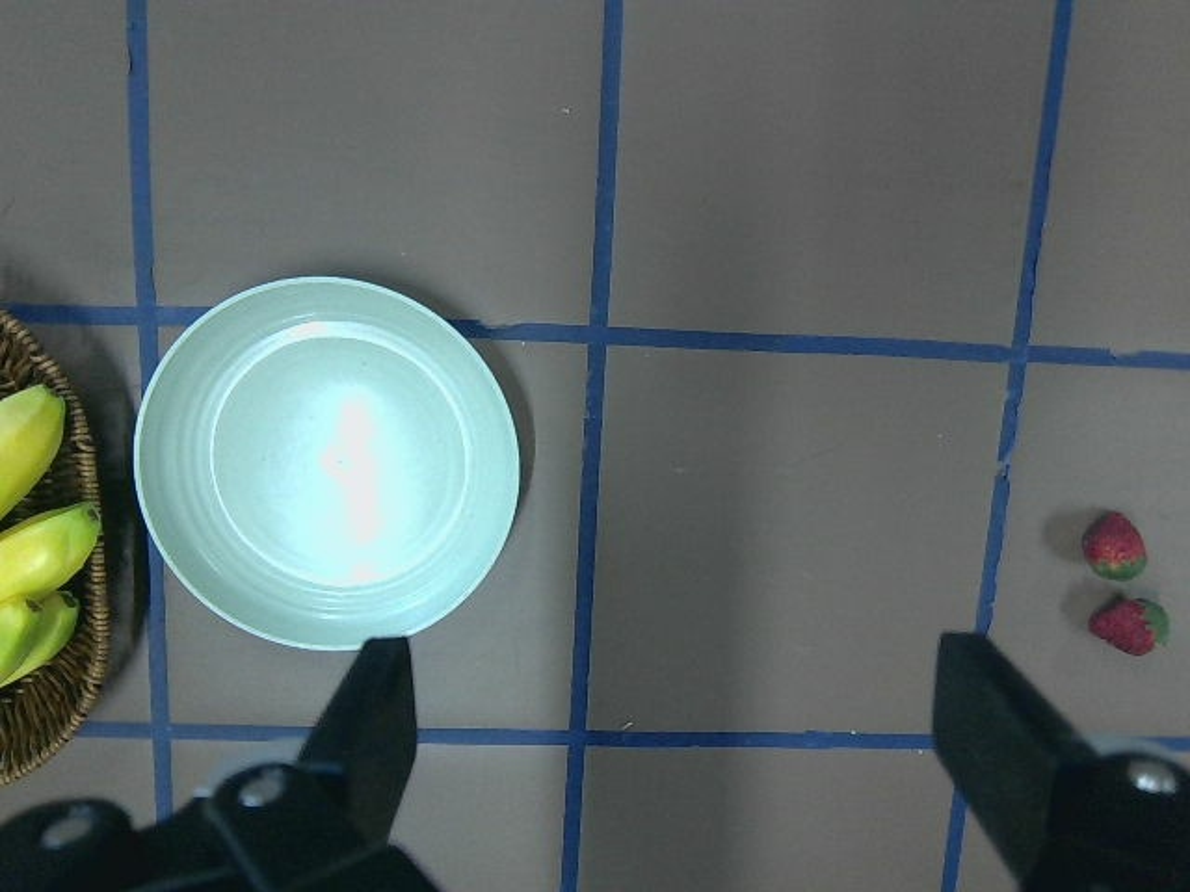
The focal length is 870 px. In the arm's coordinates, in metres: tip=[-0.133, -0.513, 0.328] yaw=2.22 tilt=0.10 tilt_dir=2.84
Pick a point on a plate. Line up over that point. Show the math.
Plate: at (326, 463)
Going straight down, the gripper lands at: (596, 428)
Error right in the picture ≈ -0.146 m
Error up in the picture ≈ -0.016 m
Picture right, in the arm's axes = (cos(yaw), sin(yaw)) = (cos(2.22), sin(2.22)) = (-0.605, 0.797)
Picture up, in the arm's axes = (-sin(yaw), cos(yaw)) = (-0.797, -0.605)
Move = error right · picture right + error up · picture up = -0.146 · (-0.605, 0.797) + (-0.016) · (-0.797, -0.605) = (0.101, -0.107) m
Target = tip + move = (-0.133, -0.513) + (0.101, -0.107) = (-0.032, -0.620) m
Length of the move = √(0.101² + (-0.107)²) = 0.147 m
Lined up already (within 0.02 m)? 0.147 ≥ 0.02, so no
